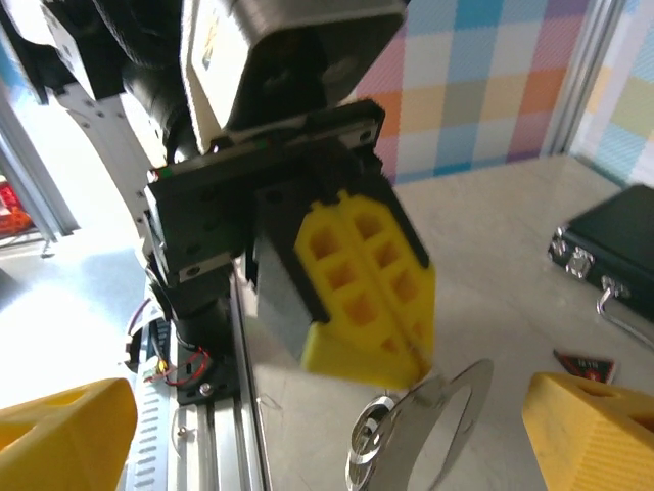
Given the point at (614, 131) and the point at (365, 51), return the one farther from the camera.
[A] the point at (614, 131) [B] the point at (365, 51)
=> [A]
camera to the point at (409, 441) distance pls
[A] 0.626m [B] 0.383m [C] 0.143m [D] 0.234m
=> [C]
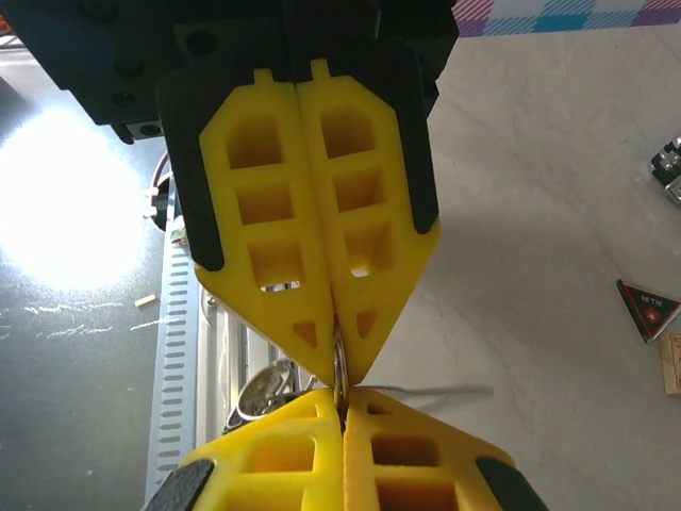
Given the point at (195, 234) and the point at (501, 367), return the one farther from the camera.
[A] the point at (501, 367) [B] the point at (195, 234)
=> [A]
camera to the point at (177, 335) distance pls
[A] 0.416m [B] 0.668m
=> [A]
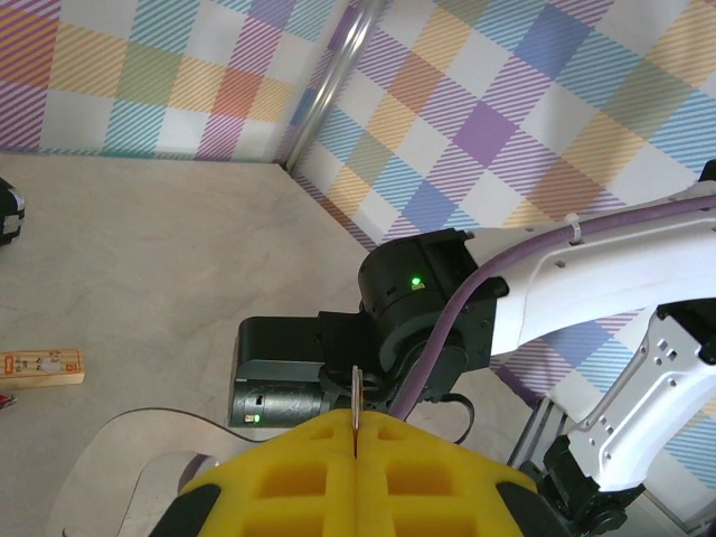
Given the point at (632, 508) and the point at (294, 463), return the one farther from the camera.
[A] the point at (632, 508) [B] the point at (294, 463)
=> [A]
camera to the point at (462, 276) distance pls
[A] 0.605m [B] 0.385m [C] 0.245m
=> [C]
